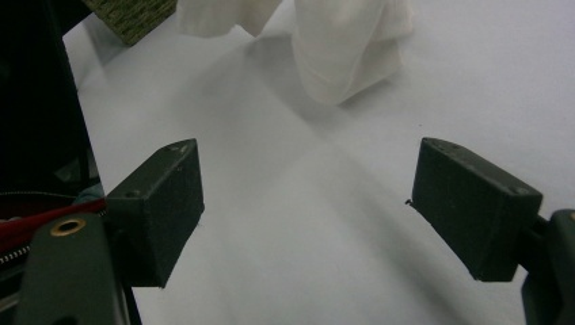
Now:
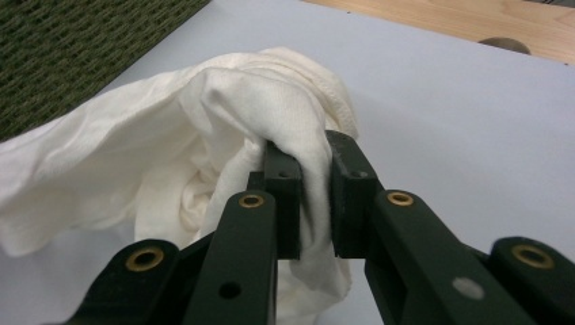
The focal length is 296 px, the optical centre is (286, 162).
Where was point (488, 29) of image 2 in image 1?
out of view
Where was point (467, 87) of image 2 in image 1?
out of view
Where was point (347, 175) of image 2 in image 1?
on the gripper
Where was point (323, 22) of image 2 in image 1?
out of view
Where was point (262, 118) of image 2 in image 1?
out of view
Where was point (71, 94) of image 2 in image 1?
out of view
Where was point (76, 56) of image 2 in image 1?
out of view
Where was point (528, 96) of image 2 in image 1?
out of view
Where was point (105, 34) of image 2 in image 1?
out of view
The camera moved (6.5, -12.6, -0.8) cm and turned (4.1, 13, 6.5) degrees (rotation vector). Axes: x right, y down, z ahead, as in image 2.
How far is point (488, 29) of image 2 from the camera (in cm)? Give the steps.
Same point in image 1: out of view, so can't triangulate
Depth: about 29.7 cm
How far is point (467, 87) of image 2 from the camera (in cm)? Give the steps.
Same point in image 1: out of view, so can't triangulate
Depth: about 23.8 cm
